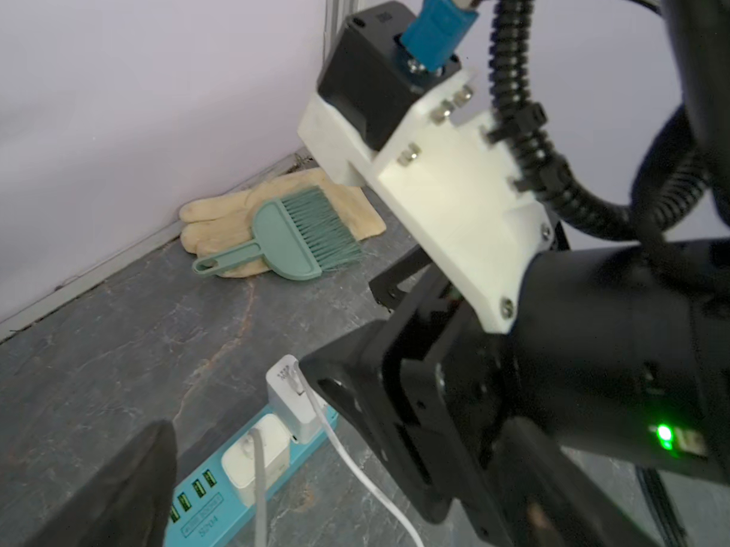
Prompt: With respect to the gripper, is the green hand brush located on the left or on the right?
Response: Left

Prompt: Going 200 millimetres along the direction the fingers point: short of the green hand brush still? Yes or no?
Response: Yes

